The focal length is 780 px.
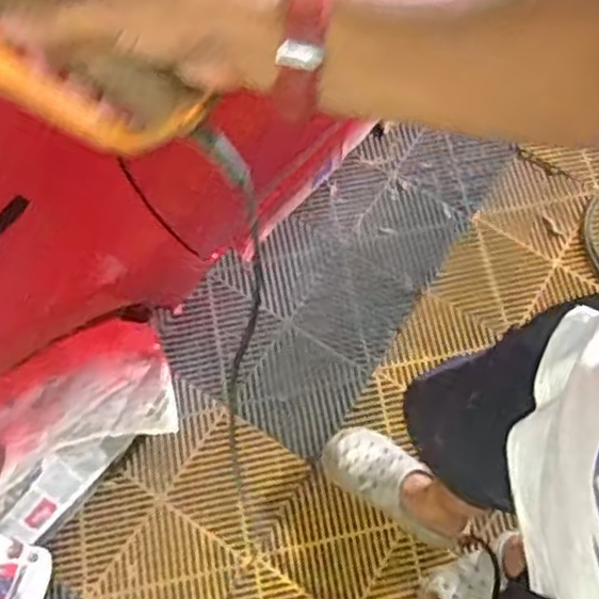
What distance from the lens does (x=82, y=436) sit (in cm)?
124.2

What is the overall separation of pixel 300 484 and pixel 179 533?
0.747ft

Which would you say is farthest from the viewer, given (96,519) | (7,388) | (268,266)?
(268,266)

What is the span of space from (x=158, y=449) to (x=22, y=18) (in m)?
1.166

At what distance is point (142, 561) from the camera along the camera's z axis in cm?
142.2

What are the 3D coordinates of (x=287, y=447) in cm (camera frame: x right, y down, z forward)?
(-1.9, 27.2, 149.0)

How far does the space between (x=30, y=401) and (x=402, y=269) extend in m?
0.787

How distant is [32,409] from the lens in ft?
3.541

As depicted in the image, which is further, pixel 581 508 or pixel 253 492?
pixel 253 492

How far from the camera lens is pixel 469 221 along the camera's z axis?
159.7 centimetres

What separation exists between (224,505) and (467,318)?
0.584 metres

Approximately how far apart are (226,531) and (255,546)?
0.058 m

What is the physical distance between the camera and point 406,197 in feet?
5.275

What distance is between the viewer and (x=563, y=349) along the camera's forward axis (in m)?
0.661

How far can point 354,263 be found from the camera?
5.220 feet

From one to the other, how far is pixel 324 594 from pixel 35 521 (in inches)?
19.80

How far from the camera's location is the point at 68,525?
1437 millimetres

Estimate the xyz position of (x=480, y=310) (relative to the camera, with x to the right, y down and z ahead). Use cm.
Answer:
(36.8, 2.1, 155.5)

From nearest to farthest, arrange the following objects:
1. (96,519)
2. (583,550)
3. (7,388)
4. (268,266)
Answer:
(583,550) → (7,388) → (96,519) → (268,266)

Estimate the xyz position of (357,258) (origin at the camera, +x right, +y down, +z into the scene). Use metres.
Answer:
(0.122, -0.087, 1.593)

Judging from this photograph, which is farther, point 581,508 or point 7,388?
point 7,388

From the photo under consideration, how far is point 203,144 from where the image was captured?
0.461 metres
